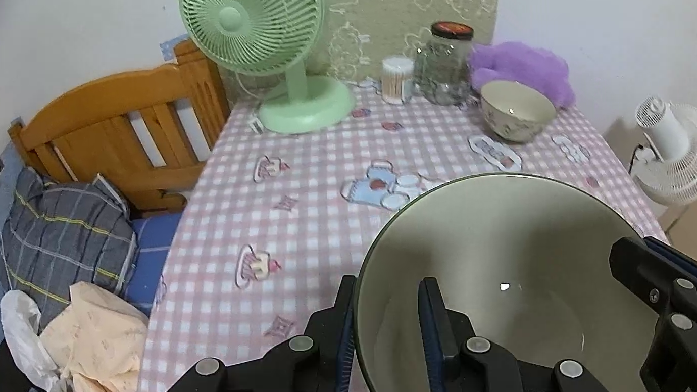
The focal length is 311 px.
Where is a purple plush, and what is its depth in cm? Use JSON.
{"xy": [526, 63], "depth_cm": 48.9}
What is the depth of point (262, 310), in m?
0.28
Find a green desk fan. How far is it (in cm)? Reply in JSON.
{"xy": [253, 17], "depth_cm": 28.4}
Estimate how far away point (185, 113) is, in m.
0.58
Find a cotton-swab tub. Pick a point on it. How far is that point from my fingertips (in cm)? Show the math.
Where the fingertips would meet: pixel (386, 286), depth ≈ 13.1 cm
Cotton-swab tub: pixel (397, 78), depth ≈ 48.6 cm
Forward = object depth - fingertip depth = 48.6 - 13.1 = 35.5 cm
Right of the fingertips ≈ 1.6 cm
Down from the fingertips ≈ -24.2 cm
Straight-line distance = √(forward² + right² + down²) = √(35.5² + 1.6² + (-24.2)²) = 43.0 cm
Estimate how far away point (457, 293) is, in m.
0.15
